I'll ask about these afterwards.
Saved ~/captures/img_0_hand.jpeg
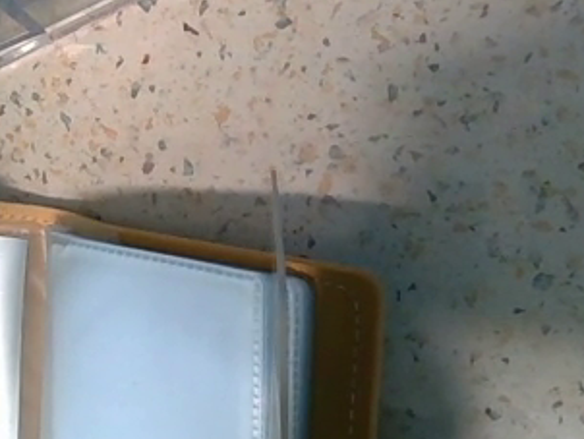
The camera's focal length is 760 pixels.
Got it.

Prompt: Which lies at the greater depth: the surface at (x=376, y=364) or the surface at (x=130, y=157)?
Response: The surface at (x=130, y=157)

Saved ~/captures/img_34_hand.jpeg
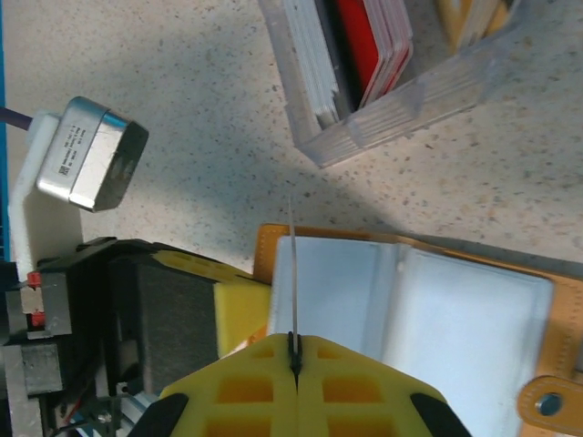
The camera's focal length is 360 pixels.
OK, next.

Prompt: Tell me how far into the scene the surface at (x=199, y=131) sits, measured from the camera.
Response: 280mm

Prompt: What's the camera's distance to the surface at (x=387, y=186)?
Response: 195mm

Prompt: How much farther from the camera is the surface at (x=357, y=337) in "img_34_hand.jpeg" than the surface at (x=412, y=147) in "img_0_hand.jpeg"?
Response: 41mm

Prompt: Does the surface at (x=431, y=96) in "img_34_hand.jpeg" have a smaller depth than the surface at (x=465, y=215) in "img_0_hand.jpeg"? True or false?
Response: False

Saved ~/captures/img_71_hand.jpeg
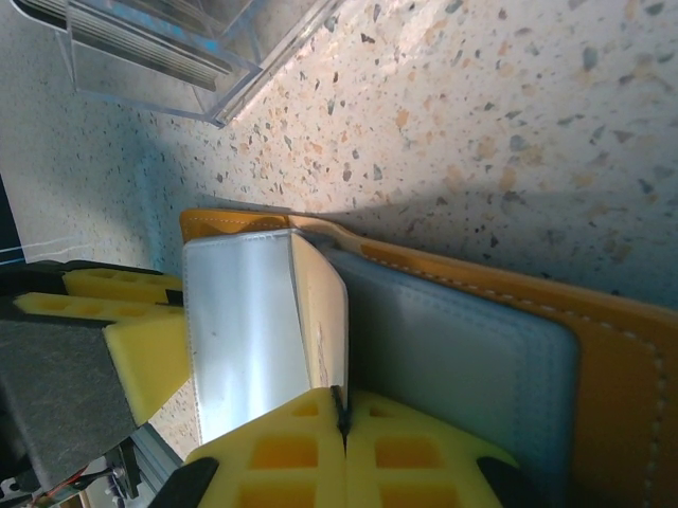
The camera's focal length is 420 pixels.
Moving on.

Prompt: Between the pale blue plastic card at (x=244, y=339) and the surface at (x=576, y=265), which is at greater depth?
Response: The pale blue plastic card at (x=244, y=339)

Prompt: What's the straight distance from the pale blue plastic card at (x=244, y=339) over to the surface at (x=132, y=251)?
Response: 135mm

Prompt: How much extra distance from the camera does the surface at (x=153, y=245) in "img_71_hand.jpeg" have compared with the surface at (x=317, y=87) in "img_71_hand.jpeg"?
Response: 107mm

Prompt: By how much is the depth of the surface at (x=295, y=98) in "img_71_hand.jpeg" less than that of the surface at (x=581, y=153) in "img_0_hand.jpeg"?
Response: 24mm

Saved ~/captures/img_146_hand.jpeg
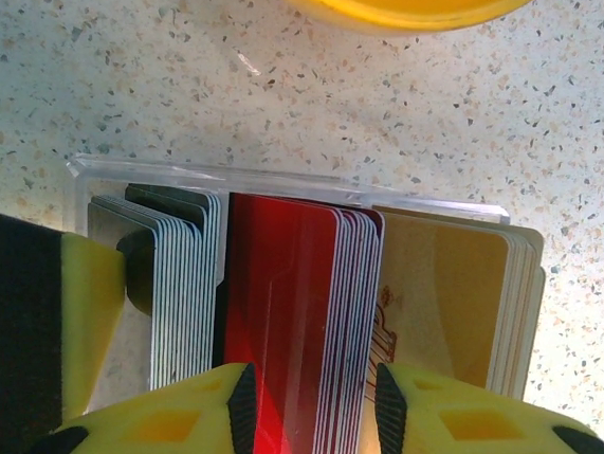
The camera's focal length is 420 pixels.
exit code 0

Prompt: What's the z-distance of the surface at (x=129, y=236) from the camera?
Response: 98mm

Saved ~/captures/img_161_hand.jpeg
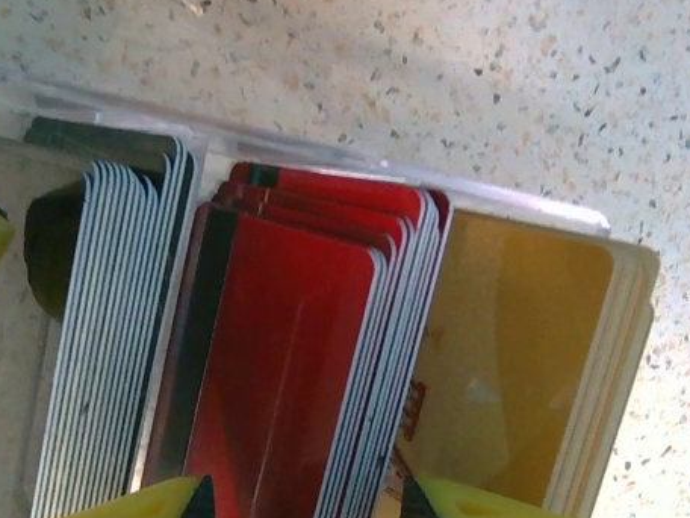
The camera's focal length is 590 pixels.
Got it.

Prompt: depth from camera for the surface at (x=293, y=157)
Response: 146mm

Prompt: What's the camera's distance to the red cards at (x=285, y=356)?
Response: 90mm

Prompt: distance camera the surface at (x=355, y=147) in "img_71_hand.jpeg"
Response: 99mm

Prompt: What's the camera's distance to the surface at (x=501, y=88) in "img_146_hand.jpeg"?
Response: 159mm

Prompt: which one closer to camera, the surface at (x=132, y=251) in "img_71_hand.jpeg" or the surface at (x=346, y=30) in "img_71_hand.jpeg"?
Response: The surface at (x=346, y=30) in "img_71_hand.jpeg"

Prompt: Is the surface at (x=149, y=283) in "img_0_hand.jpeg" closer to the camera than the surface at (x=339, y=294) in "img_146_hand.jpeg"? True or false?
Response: False

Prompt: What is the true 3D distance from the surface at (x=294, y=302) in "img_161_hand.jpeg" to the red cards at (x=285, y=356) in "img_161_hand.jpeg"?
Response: 9mm

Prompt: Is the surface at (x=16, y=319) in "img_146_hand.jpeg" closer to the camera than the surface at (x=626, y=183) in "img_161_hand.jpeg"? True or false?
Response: True

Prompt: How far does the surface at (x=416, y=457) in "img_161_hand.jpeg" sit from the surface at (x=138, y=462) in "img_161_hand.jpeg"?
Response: 44mm

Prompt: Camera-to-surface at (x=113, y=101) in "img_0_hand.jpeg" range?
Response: 167mm

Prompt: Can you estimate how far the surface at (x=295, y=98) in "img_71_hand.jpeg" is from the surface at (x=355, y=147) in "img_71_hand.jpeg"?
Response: 25mm

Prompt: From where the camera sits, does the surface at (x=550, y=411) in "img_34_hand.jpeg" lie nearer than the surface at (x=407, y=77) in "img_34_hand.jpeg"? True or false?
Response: True

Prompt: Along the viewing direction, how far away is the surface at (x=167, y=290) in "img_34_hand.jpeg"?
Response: 150mm

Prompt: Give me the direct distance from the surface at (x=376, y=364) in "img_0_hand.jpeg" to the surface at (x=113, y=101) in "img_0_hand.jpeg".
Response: 80mm

